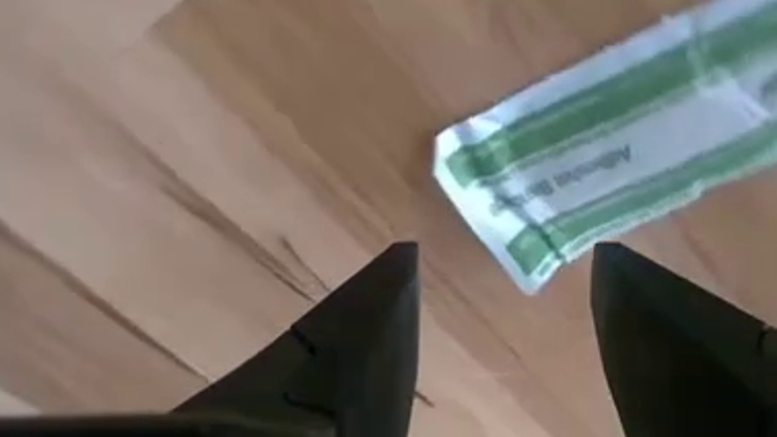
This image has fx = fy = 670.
**Question:** Need to align with the green-white strip sachet @ [707, 91]: what's my horizontal and vertical correction? No need to be exact.
**Answer:** 3 centimeters right, then 3 centimeters up.

